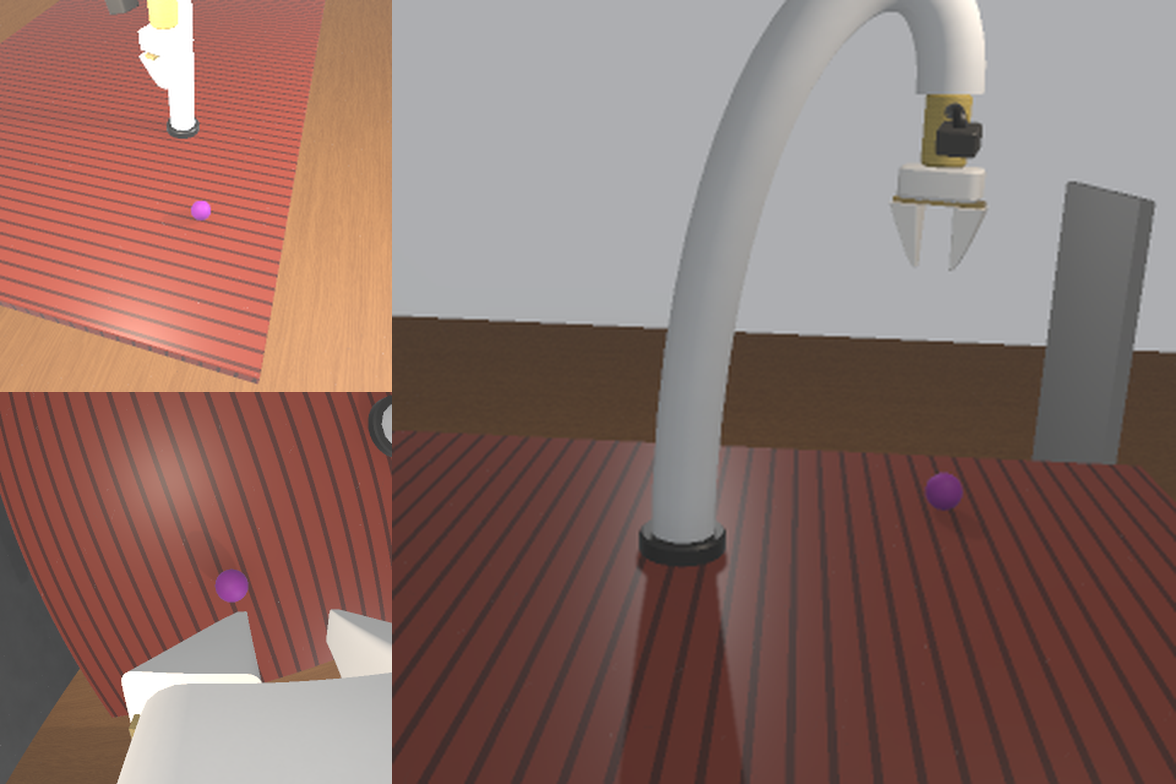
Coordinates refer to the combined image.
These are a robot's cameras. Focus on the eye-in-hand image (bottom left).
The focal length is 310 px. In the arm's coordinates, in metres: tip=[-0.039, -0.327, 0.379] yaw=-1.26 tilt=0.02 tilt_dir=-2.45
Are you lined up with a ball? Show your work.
Ball: pixel (232, 586)
Going straight down, the gripper lands at: (247, 522)
Error right in the image: about -0.021 m
Error up in the image: about -0.073 m
Image right, in the arm's axes = (cos(yaw), sin(yaw)) = (cos(-1.26), sin(-1.26)) = (0.306, -0.952)
Image up, in the arm's axes = (-sin(yaw), cos(yaw)) = (0.952, 0.306)
Move = error right * image right + error up * image up = -0.021 * (0.306, -0.952) + (-0.073) * (0.952, 0.306) = (-0.076, -0.002) m
Target = tip + move = (-0.039, -0.327) + (-0.076, -0.002) = (-0.115, -0.329) m
Length of the move = sqrt((-0.076)^2 + (-0.002)^2) = 0.076 m
Lined up (within 0.02 m)? 0.076 >= 0.02, so no
